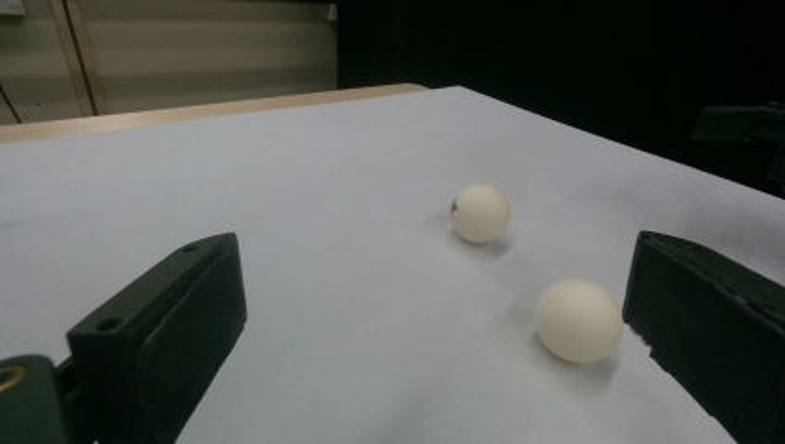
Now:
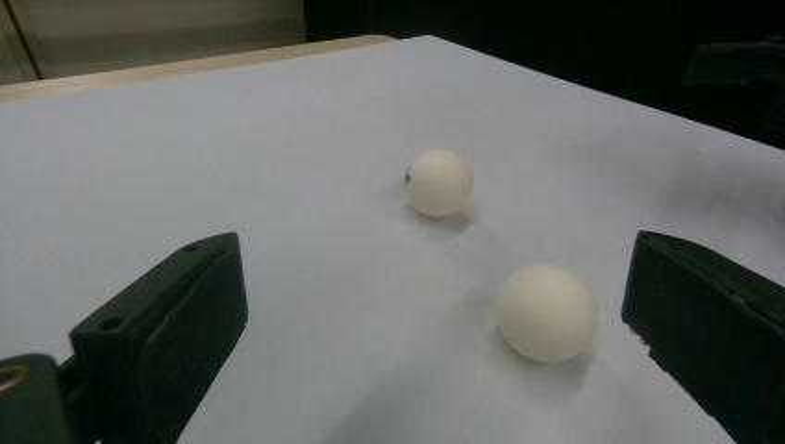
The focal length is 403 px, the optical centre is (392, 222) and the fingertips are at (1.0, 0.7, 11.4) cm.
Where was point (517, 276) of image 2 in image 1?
[553, 289]
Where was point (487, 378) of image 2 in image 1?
[527, 374]
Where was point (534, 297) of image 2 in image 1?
[569, 305]
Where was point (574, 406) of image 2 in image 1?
[602, 402]
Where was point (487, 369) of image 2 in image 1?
[527, 367]
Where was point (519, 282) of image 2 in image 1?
[555, 293]
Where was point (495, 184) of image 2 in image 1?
[527, 218]
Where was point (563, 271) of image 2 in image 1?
[593, 285]
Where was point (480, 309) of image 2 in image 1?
[518, 320]
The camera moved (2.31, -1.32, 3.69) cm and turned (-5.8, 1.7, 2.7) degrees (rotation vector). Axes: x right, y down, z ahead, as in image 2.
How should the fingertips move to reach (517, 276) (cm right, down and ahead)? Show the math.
Match in image 1: (553, 289)
Lens distortion: small
Without the rotation = (553, 289) rotated by (5.8, -1.7, -2.7) degrees = (540, 240)
Shift in y = 240 - 276 = -36 px
Pixels from centre = 240 - 222 = 18 px
Depth = (focal length * move down - pixels from centre * move ahead) / shift = (403 * (-1.32) - 18 * 3.69) / (-36) = (-531.96 - 66.42) / (-36) = -598.38 / (-36) = 16.6 cm
Right of the camera = (x - centre x) * depth / focal length = (517 - 392) * 16.6 / 403 = 5.1 cm
Down from the camera = (y - centre y) * depth / focal length = (276 - 222) * 16.6 / 403 = 2.2 cm
Offset = (right, down, depth) - fingertips = (5.1, 2.2, 16.6) - (1.0, 0.7, 11.4) = (4.1, 1.5, 5.2) cm
Between the fingers? no
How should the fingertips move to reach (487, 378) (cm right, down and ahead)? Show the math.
Match in image 1: (527, 374)
Lens distortion: small
Without the rotation = (527, 374) rotated by (5.8, -1.7, -2.7) degrees = (516, 322)
Shift in y = 322 - 378 = -56 px
Pixels from centre = 322 - 222 = 100 px
Depth = (focal length * move down - pixels from centre * move ahead) / shift = (403 * (-1.32) - 100 * 3.69) / (-56) = (-531.96 - 369) / (-56) = -900.96 / (-56) = 16.1 cm
Right of the camera = (x - centre x) * depth / focal length = (487 - 392) * 16.1 / 403 = 3.8 cm
Down from the camera = (y - centre y) * depth / focal length = (378 - 222) * 16.1 / 403 = 6.2 cm
Offset = (right, down, depth) - fingertips = (3.8, 6.2, 16.1) - (1.0, 0.7, 11.4) = (2.8, 5.5, 4.7) cm
Between the fingers? no
